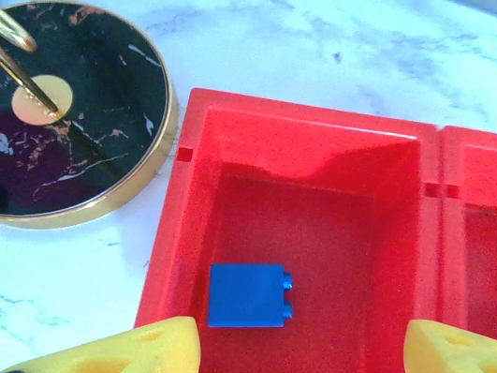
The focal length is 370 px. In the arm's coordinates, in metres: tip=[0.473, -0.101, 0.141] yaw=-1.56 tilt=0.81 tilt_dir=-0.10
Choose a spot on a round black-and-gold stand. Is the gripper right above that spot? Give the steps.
Round black-and-gold stand: at (65, 122)
Where the gripper would land: (277, 334)
Offset right in the image: about -0.134 m
Offset up in the image: about 0.122 m
Image right, in the arm's axes = (cos(yaw), sin(yaw)) = (cos(-1.56), sin(-1.56)) = (0.011, -1.000)
Image up, in the arm's axes = (-sin(yaw), cos(yaw)) = (1.000, 0.011)
Move = offset right * image right + offset up * image up = -0.134 * (0.011, -1.000) + 0.122 * (1.000, 0.011) = (0.121, 0.135) m
Target = tip + move = (0.473, -0.101) + (0.121, 0.135) = (0.594, 0.034) m
Distance to move = sqrt(0.121^2 + 0.135^2) = 0.181 m
Lined up (within 0.02 m)? 0.181 >= 0.02, so no
